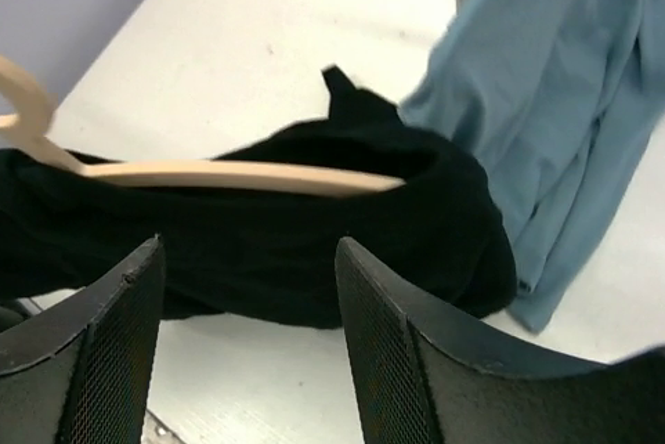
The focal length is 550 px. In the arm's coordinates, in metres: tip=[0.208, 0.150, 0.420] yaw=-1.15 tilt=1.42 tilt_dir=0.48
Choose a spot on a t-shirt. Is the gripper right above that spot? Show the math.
T-shirt: pixel (250, 255)
Going straight down, the gripper lands at: (433, 409)
Gap right in the image: about -0.051 m
Gap up in the image: about 0.045 m
Image right, in the arm's axes = (cos(yaw), sin(yaw)) = (cos(-1.15), sin(-1.15)) = (0.408, -0.913)
Image up, in the arm's axes = (-sin(yaw), cos(yaw)) = (0.913, 0.408)
Move = gap right * image right + gap up * image up = -0.051 * (0.408, -0.913) + 0.045 * (0.913, 0.408) = (0.020, 0.065) m
New position = tip + move = (0.208, 0.150) + (0.020, 0.065) = (0.228, 0.215) m
Distance to move = sqrt(0.020^2 + 0.065^2) = 0.068 m
Lined up (within 0.02 m)? 0.068 >= 0.02, so no
